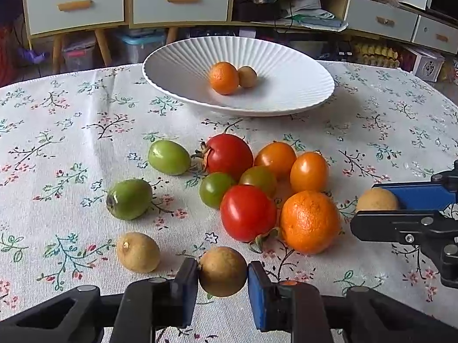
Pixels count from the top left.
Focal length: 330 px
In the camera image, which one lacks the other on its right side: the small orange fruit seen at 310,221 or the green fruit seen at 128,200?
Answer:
the small orange fruit
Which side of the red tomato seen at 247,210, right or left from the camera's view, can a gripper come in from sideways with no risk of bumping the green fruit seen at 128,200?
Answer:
right
